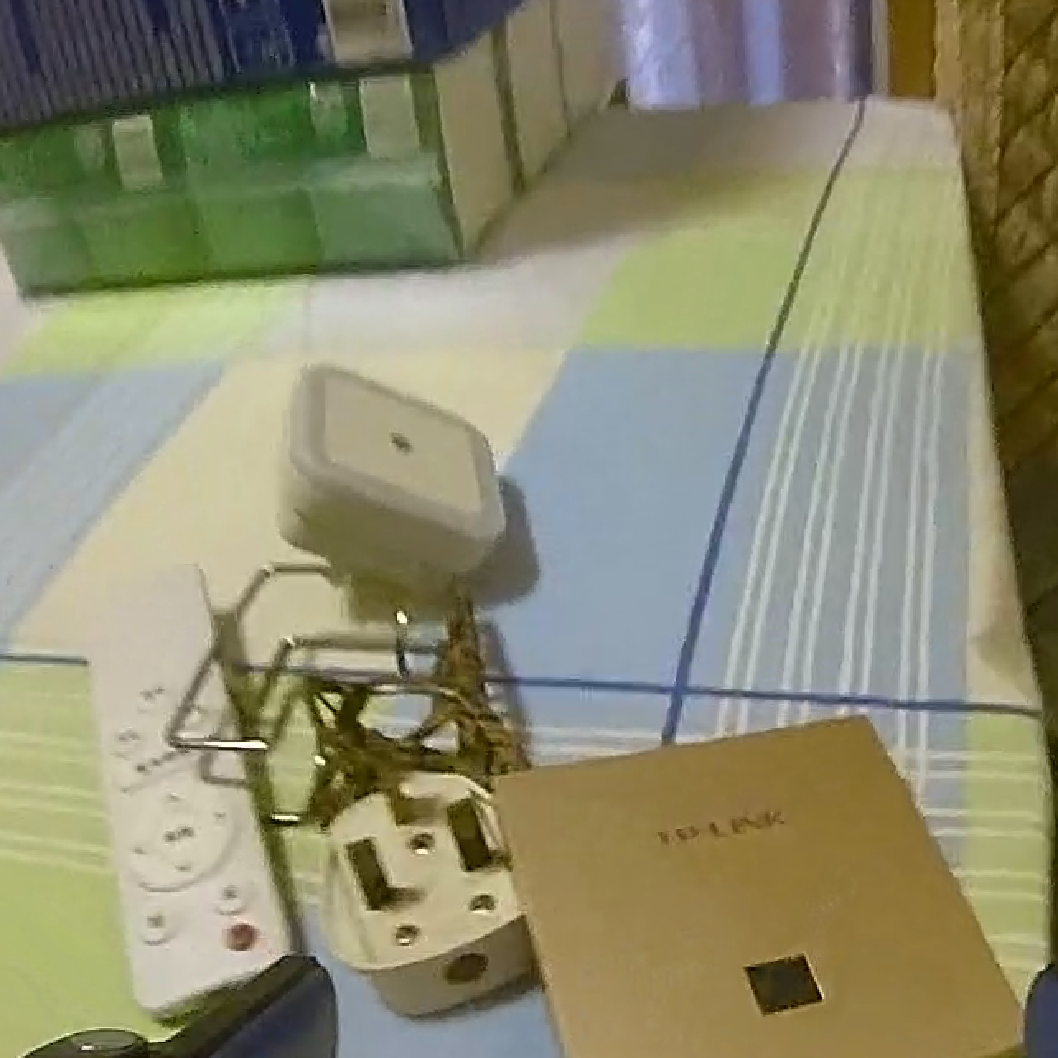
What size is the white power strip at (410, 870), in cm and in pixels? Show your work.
Physical size ≈ 4.9 cm
Edges: (389, 793), (448, 1010)
Size in pixels = √((448 − 389)² + (1010 − 793)²) = 225 px
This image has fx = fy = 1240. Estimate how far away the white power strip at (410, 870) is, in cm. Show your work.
Depth = focal length × physical size ÷ size in pixels = 1240 × 4.9 ÷ 225 = 27.0 cm
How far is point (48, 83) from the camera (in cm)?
47.1
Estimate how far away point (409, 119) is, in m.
0.46
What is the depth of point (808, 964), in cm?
23.3
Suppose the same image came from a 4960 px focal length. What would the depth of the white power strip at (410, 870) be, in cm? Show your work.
Depth = focal length × physical size ÷ size in pixels = 4960 × 4.9 ÷ 225 = 108.0 cm
